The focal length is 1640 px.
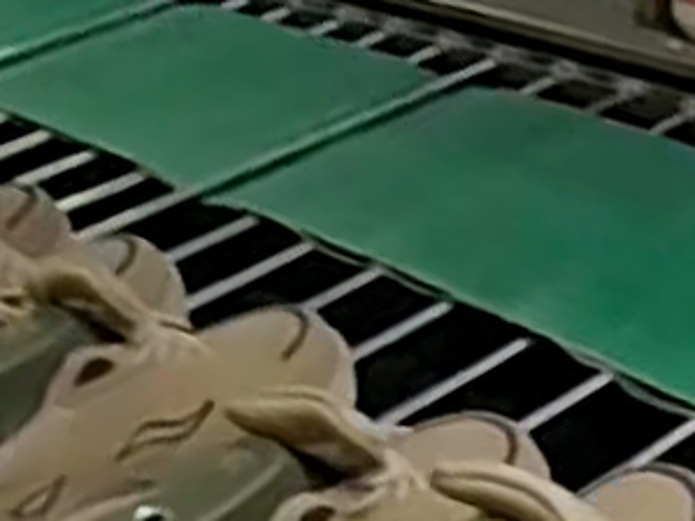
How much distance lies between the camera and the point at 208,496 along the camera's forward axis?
27.41 inches

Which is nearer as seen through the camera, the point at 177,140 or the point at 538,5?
the point at 177,140

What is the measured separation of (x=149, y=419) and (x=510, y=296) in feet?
1.08

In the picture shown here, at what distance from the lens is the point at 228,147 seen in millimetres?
1366

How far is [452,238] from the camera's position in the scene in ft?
3.87

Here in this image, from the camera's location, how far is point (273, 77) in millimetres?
1480

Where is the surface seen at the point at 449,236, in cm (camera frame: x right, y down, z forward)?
(7.4, -1.8, 118.3)

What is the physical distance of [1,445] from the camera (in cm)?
80.3

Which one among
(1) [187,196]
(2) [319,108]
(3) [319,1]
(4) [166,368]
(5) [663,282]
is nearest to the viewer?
(4) [166,368]

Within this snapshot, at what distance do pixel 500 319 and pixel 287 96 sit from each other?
1.456ft

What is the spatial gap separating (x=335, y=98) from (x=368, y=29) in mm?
167

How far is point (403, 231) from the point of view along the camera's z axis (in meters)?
1.20

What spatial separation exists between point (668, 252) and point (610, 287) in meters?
0.07

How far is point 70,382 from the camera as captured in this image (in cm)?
82.5

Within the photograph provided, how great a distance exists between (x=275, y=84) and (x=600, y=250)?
0.42 m

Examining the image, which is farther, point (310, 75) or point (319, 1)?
point (319, 1)

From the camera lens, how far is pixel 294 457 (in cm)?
71.1

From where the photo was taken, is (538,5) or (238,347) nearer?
(238,347)

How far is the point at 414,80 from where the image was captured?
4.836ft

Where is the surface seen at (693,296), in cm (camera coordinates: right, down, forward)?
(23.1, 2.4, 108.7)

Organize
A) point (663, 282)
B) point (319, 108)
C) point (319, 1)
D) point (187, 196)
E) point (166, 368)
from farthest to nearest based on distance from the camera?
point (319, 1)
point (319, 108)
point (187, 196)
point (663, 282)
point (166, 368)

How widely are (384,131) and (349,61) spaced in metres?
0.16

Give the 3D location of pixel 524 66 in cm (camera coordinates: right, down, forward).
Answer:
(15.7, -17.2, 146.2)
